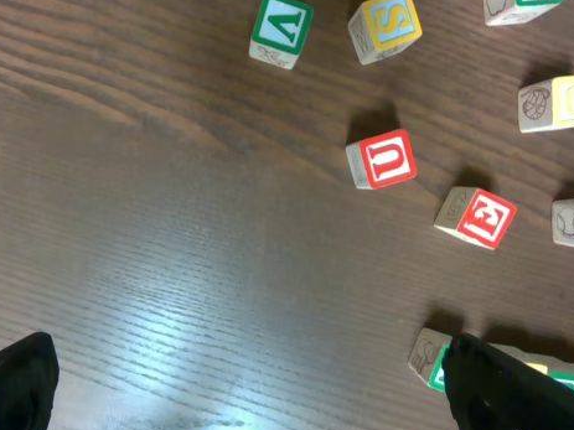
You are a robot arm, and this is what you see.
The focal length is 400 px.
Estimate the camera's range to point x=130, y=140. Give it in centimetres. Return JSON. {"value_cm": 25.6}
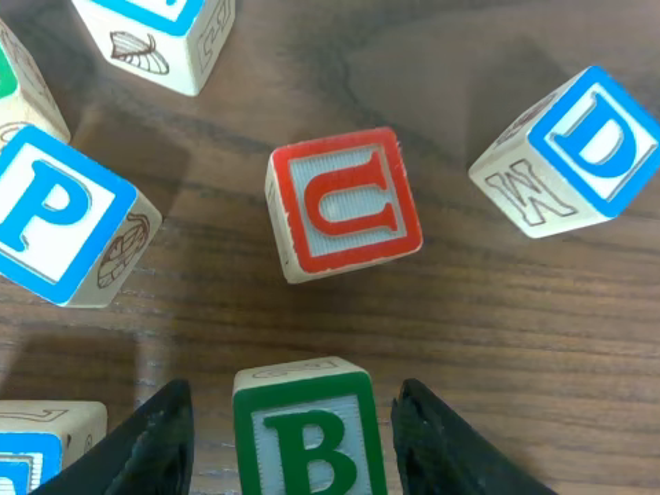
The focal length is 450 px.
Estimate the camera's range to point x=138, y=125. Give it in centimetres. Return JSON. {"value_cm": 12.4}
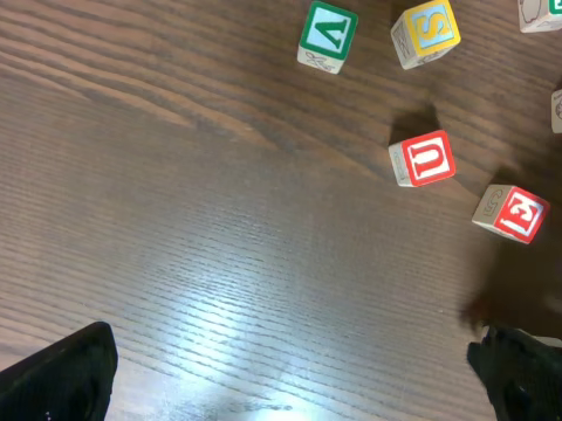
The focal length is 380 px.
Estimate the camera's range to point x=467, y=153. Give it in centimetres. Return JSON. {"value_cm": 26.7}
